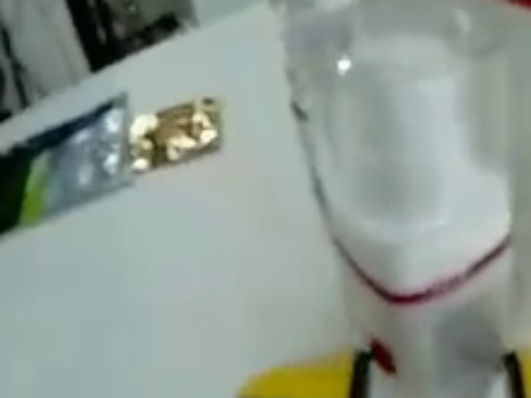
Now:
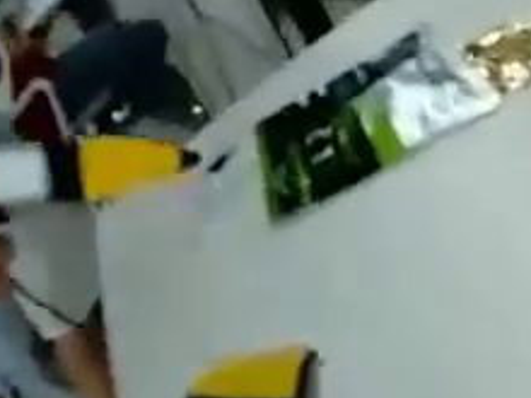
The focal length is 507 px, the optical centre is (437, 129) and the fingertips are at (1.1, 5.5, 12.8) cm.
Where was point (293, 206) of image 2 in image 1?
out of view
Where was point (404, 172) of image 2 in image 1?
[41, 230]
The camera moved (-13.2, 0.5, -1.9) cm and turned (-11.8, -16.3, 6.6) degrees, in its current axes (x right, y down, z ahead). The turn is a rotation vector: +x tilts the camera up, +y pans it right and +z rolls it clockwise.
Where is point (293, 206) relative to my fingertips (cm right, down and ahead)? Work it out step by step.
Same point in image 1: out of view, so can't triangulate
Depth ≈ 30.3 cm
Right of the camera ≈ -8.9 cm
Down from the camera ≈ 4.8 cm
From the fingertips = (right, down, depth) − fingertips = (-8.9, 4.8, 30.3) − (1.1, 5.5, 12.8) = (-10.0, -0.7, 17.5) cm
Would the fingertips close on that exact spot? no
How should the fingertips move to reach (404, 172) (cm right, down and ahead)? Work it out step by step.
Same point in image 1: (41, 230)
Lens distortion: too large to triangulate
Depth ≈ 29.4 cm
Right of the camera = (x − centre x) × depth / focal length = (404 − 437) × 29.4 / 507 = -1.9 cm
Down from the camera = (y − centre y) × depth / focal length = (172 − 129) × 29.4 / 507 = 2.5 cm
From the fingertips = (right, down, depth) − fingertips = (-1.9, 2.5, 29.4) − (1.1, 5.5, 12.8) = (-3.0, -3.0, 16.6) cm
Would the fingertips close on that exact spot? no
